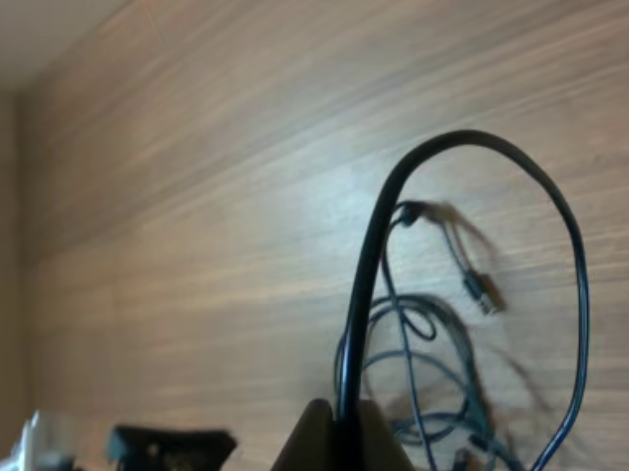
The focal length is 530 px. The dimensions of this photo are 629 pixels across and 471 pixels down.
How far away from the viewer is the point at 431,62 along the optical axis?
1.262 ft

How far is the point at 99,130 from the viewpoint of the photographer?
0.685m

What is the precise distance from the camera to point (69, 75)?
0.742 meters

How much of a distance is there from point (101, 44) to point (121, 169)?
17.5 cm

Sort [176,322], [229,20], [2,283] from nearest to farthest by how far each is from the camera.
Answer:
1. [229,20]
2. [176,322]
3. [2,283]

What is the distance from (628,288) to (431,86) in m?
0.192

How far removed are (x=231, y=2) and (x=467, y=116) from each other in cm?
29.1

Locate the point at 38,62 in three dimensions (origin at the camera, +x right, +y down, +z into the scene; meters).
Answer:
(-0.393, -0.247, 0.769)

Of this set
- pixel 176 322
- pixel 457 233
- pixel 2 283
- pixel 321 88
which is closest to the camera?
pixel 457 233

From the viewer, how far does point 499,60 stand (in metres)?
0.352

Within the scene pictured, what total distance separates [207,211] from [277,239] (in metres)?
0.103

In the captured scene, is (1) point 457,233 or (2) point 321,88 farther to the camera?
(2) point 321,88

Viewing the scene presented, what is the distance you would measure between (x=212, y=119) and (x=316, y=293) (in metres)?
0.219

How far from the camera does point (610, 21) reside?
1.007ft

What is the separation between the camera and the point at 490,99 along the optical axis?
1.166 ft

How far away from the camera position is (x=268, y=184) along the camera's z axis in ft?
1.606

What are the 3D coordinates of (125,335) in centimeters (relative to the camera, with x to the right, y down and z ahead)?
(-22.1, 11.8, 63.5)

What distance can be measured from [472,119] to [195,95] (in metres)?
0.315

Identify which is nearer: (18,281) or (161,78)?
(161,78)

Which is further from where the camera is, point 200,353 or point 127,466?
point 200,353

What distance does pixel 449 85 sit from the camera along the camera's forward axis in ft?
1.229

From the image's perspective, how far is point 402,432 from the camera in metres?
0.393

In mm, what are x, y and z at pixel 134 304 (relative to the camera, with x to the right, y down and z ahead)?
(-209, 80, 626)
